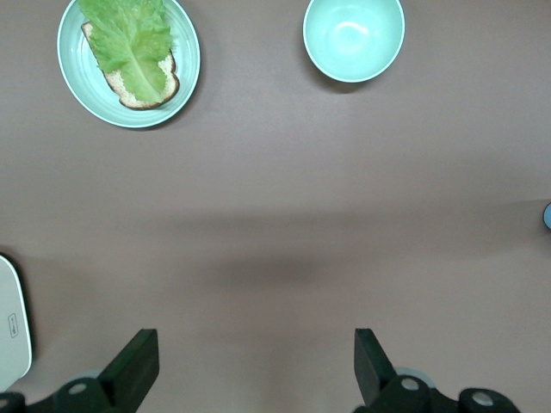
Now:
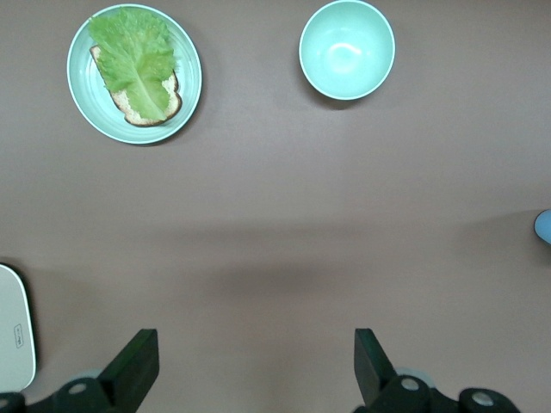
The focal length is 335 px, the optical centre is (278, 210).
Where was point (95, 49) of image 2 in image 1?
[86, 26]
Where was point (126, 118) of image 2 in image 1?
[120, 100]
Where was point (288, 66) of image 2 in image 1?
[291, 46]
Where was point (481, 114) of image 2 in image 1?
[492, 98]
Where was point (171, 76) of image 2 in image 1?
[168, 56]
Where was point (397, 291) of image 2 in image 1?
[400, 281]
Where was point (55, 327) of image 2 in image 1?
[51, 316]
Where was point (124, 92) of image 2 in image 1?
[118, 73]
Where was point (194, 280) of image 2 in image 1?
[192, 269]
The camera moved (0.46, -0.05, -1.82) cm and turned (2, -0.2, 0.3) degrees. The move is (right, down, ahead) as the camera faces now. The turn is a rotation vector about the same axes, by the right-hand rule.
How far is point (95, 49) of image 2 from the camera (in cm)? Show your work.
In image 1: (86, 26)
Lens distortion: small
Without the rotation = (86, 26) rotated by (-2, 0.2, -0.3) degrees = (90, 42)
Shift in y = 42 - 49 = -7 px, too small to triangulate
Estimated depth ≈ 49.1 cm
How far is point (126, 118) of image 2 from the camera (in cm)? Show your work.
In image 1: (120, 100)
Lens distortion: small
Without the rotation = (120, 100) rotated by (-2, 0.2, -0.3) degrees = (123, 114)
Shift in y = 114 - 118 = -4 px, too small to triangulate
Estimated depth ≈ 51.1 cm
